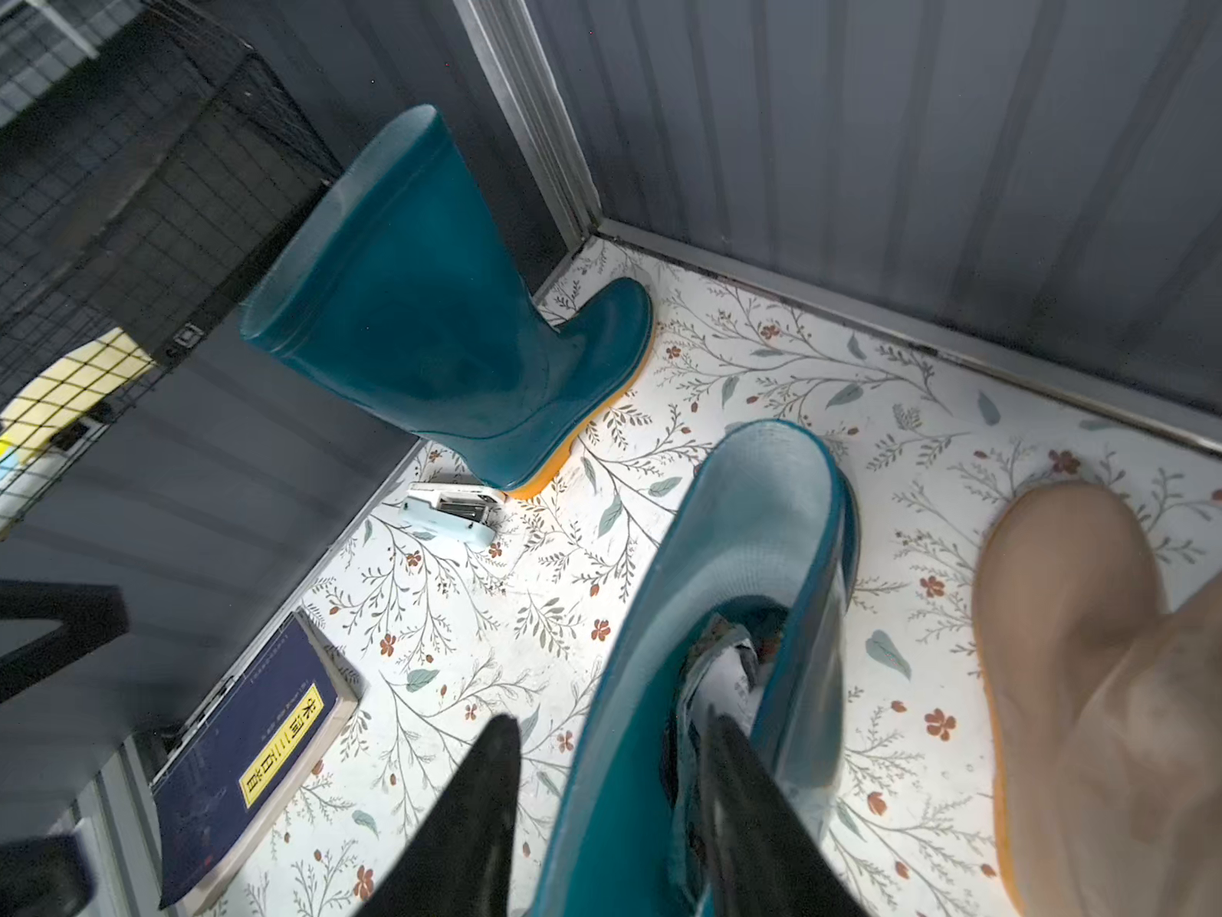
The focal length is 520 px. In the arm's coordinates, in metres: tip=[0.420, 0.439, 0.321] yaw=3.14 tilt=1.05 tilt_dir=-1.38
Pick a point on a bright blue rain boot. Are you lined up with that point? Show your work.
Bright blue rain boot: at (391, 304)
Spot straight below the gripper: (760, 780)
Offset right in the image ≈ -0.166 m
Offset up in the image ≈ 0.225 m
Image right, in the arm's axes = (cos(yaw), sin(yaw)) = (cos(3.14), sin(3.14)) = (-1.000, 0.002)
Image up, in the arm's axes = (-sin(yaw), cos(yaw)) = (-0.002, -1.000)
Move = offset right * image right + offset up * image up = -0.166 * (-1.000, 0.002) + 0.225 * (-0.002, -1.000) = (0.166, -0.225) m
Target = tip + move = (0.420, 0.439) + (0.166, -0.225) = (0.586, 0.214) m
Length of the move = sqrt(0.166^2 + (-0.225)^2) = 0.280 m
Lined up (within 0.02 m)? 0.280 >= 0.02, so no
